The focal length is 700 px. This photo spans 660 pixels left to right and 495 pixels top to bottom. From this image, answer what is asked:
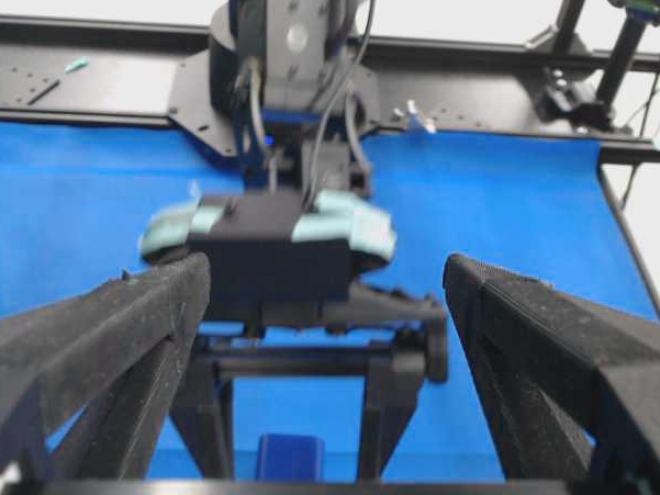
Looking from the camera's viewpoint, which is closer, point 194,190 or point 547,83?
point 194,190

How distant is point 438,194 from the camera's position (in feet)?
2.068

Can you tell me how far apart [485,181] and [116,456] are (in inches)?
22.18

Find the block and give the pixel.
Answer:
(289, 458)

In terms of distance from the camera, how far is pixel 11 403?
8.8 centimetres

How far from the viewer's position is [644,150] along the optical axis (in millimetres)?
678

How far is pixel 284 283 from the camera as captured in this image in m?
0.266

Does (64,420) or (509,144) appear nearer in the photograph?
(64,420)

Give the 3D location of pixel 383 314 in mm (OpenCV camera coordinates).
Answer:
(22, 27, 282)

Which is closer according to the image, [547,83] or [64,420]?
[64,420]

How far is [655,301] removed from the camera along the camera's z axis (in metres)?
0.563

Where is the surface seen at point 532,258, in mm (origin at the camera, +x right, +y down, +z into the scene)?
(169, 9, 589)

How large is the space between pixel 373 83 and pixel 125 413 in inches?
23.70

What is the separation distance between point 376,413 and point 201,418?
0.241 feet

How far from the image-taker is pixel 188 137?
63.9 centimetres

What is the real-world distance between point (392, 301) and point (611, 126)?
531 millimetres

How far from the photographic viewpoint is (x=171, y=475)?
437 mm

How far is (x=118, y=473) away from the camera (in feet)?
0.399
